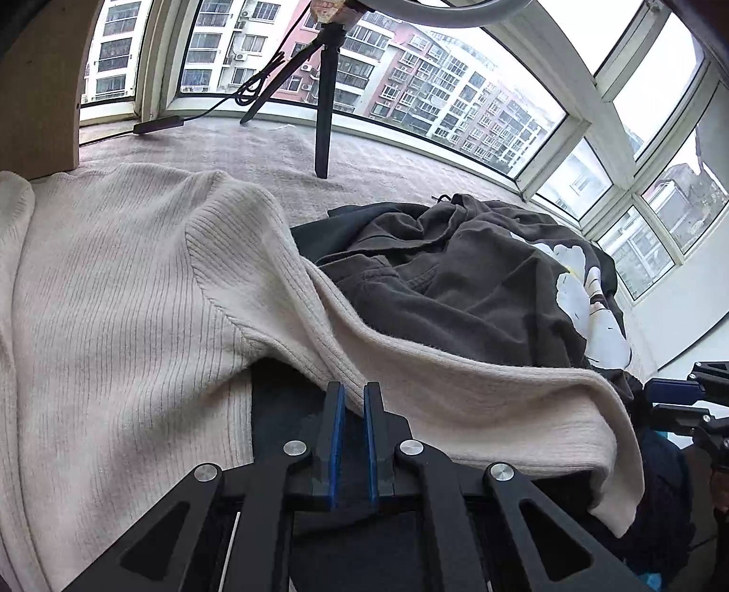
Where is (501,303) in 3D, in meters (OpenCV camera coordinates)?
(0.088, 0.004, 0.173)

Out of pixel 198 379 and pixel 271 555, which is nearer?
pixel 271 555

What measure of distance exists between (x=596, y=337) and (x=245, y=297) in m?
0.25

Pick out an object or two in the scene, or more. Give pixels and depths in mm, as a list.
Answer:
- sleeve (456, 396): 136 mm
- cream ribbed sweater (124, 324): 130 mm

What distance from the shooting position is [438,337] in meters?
0.16

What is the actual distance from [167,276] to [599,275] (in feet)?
1.20

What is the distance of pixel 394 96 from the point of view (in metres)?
0.45

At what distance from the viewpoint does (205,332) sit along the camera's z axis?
138 mm

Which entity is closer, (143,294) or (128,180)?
(143,294)

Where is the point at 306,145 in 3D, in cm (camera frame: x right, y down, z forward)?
(-7.8, -20.8, 35.7)

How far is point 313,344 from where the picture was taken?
5.97 inches

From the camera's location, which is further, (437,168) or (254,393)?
(437,168)

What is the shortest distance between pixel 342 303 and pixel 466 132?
60.4cm

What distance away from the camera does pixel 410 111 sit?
0.49m

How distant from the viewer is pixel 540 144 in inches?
24.92

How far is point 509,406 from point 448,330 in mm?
56

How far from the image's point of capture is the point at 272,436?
131 millimetres

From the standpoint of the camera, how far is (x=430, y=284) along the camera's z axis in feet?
0.66
